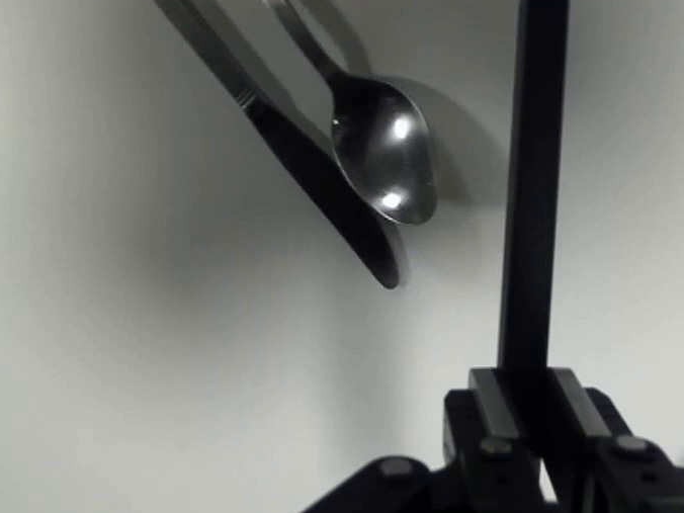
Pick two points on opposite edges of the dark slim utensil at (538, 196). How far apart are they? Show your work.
Physical size ≈ 1.1 cm
Endpoints: (508, 195), (557, 198)
Size in pixels = sqrt((557 - 508)^2 + (198 - 195)^2) = 49 px
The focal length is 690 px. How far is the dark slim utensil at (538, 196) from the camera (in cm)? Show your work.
Depth = focal length * physical size / size in pixels = 690 * 1.1 / 49 = 15.5 cm
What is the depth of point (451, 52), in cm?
26.2
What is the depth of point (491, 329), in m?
0.311
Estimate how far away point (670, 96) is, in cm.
25.0
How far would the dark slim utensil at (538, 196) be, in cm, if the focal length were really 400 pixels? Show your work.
Depth = focal length * physical size / size in pixels = 400 * 1.1 / 49 = 9.0 cm
